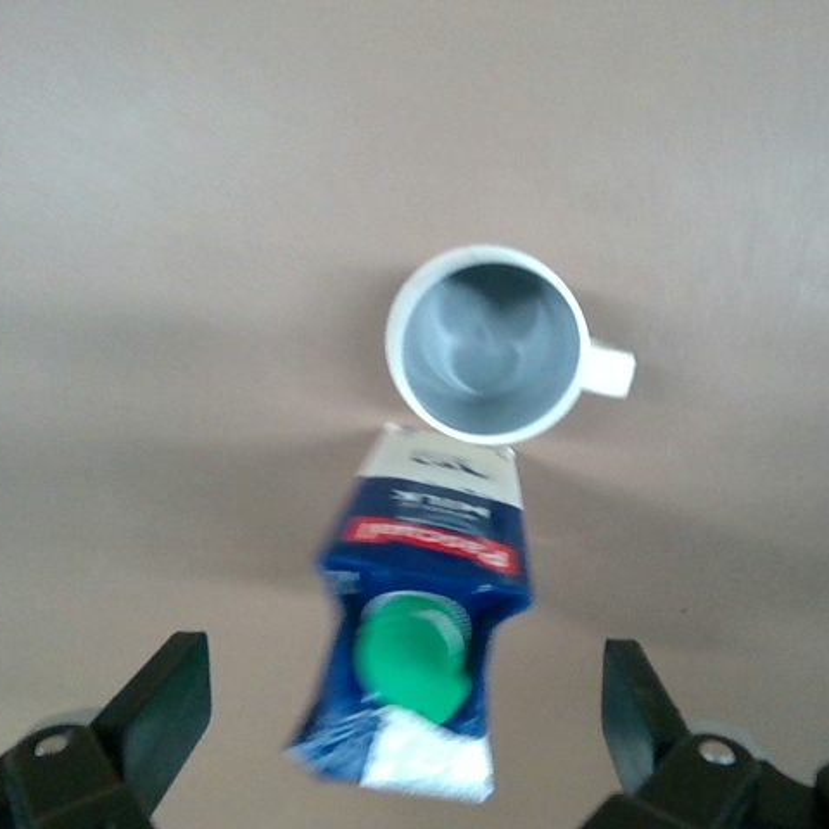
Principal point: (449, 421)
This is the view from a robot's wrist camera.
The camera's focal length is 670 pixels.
**Question:** If the camera's axes are x right, y up, z backward, what are the coordinates of the cup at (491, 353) relative to the camera, in cm?
**Answer:** (2.3, 3.8, -37.1)

